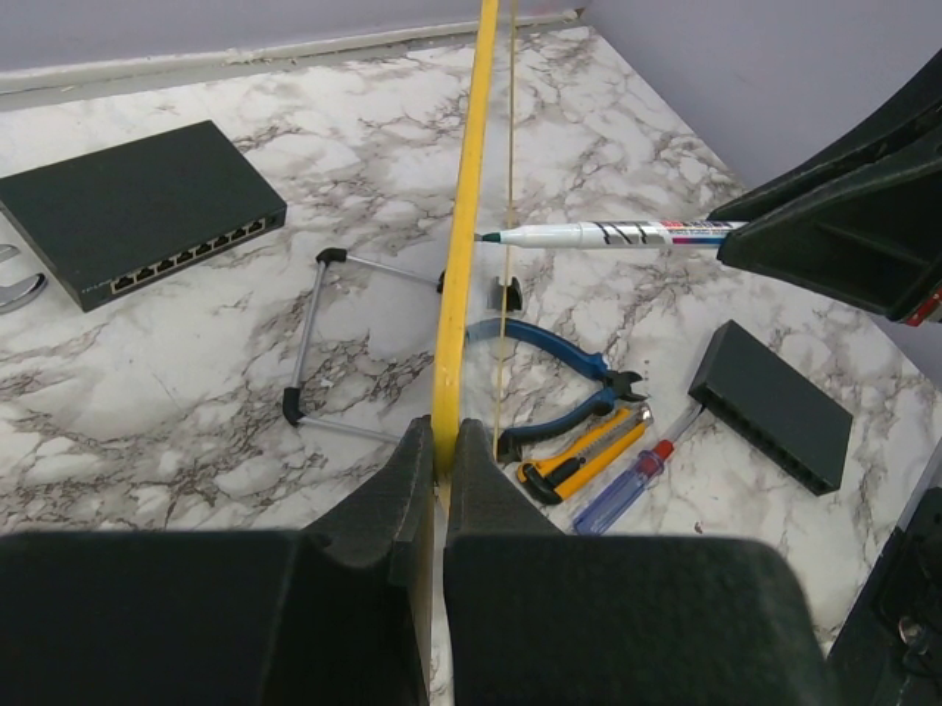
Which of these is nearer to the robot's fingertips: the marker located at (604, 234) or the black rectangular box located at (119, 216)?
the marker
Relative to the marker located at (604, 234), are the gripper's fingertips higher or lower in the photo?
lower
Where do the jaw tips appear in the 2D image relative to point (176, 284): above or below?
below
